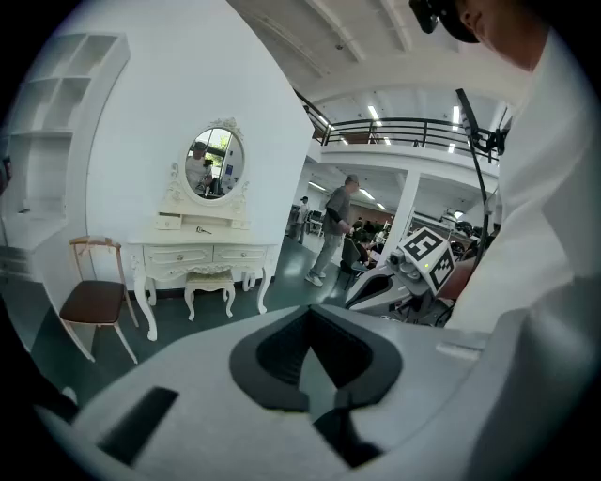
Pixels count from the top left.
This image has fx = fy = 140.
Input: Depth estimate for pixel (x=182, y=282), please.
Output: Somewhere near 1.15 m.
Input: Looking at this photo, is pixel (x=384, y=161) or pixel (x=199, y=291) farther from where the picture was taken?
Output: Pixel (x=384, y=161) is the more distant one.
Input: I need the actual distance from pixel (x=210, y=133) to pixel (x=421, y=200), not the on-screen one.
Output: About 5.18 m apart.
